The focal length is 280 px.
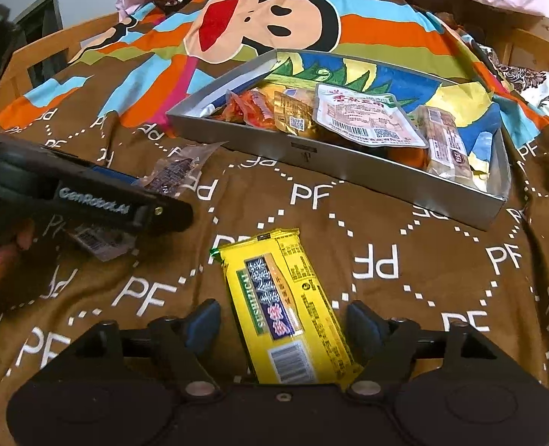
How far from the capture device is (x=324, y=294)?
0.150m

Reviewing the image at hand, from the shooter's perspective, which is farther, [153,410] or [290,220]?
[290,220]

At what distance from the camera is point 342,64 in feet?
1.265

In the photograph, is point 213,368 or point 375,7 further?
point 375,7

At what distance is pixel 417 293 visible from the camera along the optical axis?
0.149 metres

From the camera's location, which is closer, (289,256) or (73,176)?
(73,176)

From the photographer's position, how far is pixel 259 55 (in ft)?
1.327

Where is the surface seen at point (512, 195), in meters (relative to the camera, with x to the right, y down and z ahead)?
(0.228, -0.030, 0.201)

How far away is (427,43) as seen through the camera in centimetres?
41.3

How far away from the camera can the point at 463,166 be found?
188 millimetres

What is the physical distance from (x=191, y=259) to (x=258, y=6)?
0.568 meters

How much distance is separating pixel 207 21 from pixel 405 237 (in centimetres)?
52.5

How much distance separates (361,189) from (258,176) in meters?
0.087

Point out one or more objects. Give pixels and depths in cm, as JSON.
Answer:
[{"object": "yellow snack packet", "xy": [288, 307], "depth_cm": 14.6}, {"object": "dark snack", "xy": [170, 172], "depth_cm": 22.7}, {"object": "tray", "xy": [337, 163], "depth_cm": 22.1}]

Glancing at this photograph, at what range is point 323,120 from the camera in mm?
214

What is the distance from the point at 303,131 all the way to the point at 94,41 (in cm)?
65.9

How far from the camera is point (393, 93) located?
0.345m

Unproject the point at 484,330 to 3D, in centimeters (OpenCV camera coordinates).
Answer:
(11.8, 5.9, 11.8)
